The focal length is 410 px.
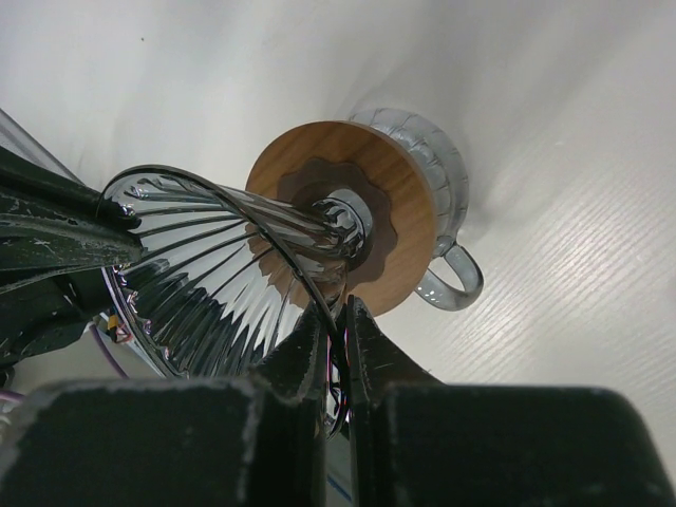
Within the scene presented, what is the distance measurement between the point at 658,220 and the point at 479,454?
0.875 ft

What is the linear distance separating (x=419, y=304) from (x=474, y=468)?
0.934 ft

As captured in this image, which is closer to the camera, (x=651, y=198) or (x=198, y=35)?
(x=651, y=198)

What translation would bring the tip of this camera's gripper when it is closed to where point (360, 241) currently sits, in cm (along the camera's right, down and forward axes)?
(1.1, -2.2, 4.7)

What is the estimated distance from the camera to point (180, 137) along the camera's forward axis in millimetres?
349

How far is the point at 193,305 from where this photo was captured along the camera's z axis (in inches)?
7.18

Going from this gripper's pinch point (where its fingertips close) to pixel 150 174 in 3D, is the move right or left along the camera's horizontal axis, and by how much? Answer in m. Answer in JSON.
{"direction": "left", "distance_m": 0.063}

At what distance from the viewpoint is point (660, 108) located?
21.7 cm

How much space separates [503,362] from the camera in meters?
0.298

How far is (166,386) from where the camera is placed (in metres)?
0.035

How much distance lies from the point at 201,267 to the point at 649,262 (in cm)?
25.1

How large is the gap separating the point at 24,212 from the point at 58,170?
14.42 inches

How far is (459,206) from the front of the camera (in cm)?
26.6

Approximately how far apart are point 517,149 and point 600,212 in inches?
2.43

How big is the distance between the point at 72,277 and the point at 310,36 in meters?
0.290

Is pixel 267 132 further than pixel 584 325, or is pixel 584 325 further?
pixel 267 132

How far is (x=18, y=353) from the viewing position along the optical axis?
0.316 m

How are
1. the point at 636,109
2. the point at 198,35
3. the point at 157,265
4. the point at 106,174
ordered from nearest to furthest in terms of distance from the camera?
the point at 157,265 → the point at 636,109 → the point at 198,35 → the point at 106,174

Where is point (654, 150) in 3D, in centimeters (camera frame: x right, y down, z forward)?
(17.3, -5.5, 22.4)

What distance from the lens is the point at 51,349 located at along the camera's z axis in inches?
13.73

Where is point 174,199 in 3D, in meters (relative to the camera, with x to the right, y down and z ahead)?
(-0.060, -0.019, 0.151)

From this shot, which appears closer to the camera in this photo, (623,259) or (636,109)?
(636,109)

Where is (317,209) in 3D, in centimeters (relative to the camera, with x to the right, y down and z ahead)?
(-1.0, -2.0, 19.6)

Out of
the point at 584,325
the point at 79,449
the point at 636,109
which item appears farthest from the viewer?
the point at 584,325

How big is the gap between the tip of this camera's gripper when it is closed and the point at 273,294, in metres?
0.045

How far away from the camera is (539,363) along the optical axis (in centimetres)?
28.7

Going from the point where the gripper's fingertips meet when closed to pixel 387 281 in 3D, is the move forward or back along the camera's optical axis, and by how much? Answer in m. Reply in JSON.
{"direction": "forward", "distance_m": 0.049}
